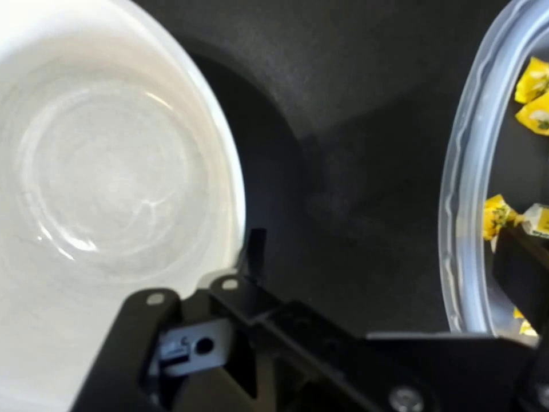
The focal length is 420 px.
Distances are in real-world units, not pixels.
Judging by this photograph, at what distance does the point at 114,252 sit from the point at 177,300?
12.2 cm

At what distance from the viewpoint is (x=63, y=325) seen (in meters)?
0.198

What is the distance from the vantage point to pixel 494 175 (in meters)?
0.190

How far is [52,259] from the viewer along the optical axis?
0.705ft

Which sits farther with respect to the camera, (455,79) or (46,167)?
(46,167)

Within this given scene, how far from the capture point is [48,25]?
15.6 centimetres

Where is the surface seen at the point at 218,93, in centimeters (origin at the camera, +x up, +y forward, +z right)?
(5.6, 21.0, -2.7)

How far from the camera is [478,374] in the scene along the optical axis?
8.2 cm

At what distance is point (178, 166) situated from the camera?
211 mm

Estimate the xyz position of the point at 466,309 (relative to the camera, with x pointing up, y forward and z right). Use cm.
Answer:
(-4.3, 16.8, 8.0)

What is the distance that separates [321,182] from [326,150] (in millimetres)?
16

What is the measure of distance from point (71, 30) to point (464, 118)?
146mm

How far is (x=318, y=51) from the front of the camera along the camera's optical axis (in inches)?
7.85

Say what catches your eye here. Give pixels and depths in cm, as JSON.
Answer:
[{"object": "container", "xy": [465, 172], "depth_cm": 15.3}, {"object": "bowl", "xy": [108, 166], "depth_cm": 21.6}]

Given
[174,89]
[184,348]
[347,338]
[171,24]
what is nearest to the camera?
[347,338]

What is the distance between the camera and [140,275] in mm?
221

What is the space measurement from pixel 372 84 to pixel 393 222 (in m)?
0.068

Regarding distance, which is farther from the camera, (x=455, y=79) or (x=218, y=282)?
(x=455, y=79)
